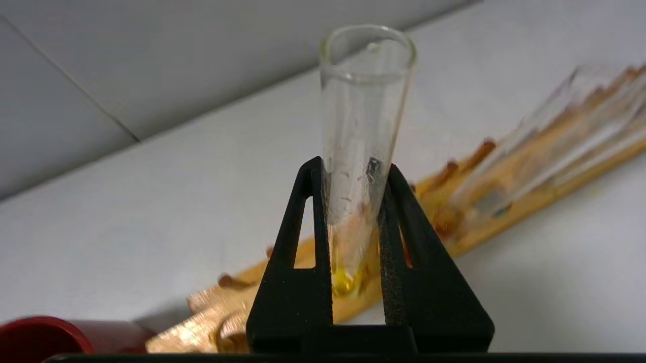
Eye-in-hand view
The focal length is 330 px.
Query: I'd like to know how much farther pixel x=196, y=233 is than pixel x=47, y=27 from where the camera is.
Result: 7.1 cm
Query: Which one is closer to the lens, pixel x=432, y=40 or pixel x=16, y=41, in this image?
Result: Pixel x=16, y=41
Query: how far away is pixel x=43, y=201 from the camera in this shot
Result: 29.1 cm
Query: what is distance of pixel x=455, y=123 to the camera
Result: 29.4 cm
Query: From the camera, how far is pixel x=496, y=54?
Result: 32.2 cm
